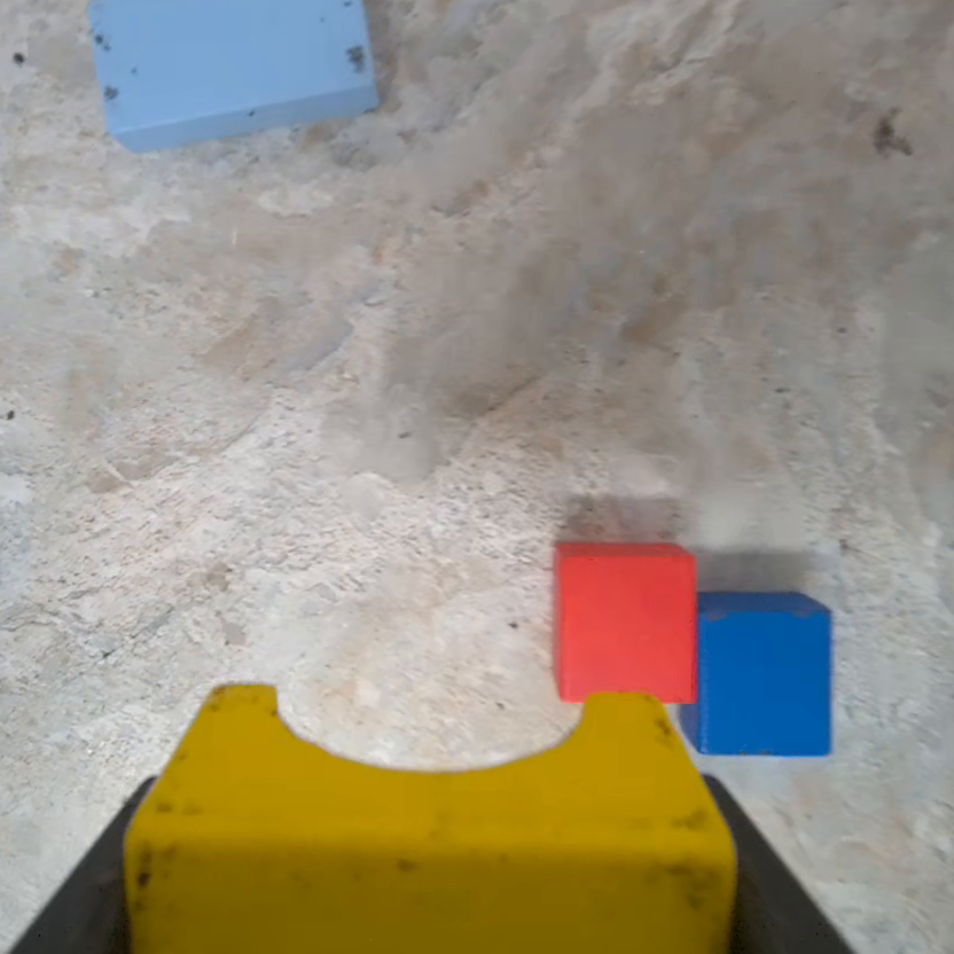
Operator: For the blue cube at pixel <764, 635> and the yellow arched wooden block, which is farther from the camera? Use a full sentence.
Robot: Between the yellow arched wooden block and the blue cube at pixel <764, 635>, the one that lies farther from the camera is the blue cube.
